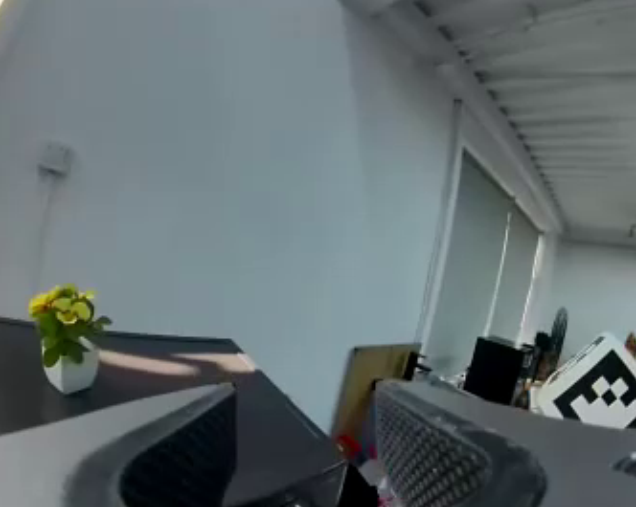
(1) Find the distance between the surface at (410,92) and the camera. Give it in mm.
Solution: 1534mm.
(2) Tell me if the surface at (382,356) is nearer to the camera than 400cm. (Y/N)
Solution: Y.
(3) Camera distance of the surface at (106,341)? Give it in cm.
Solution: 52.2cm.
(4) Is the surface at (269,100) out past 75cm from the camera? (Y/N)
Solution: Y.
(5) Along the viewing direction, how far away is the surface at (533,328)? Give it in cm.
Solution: 419.6cm.
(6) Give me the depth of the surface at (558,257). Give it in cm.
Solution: 414.3cm.
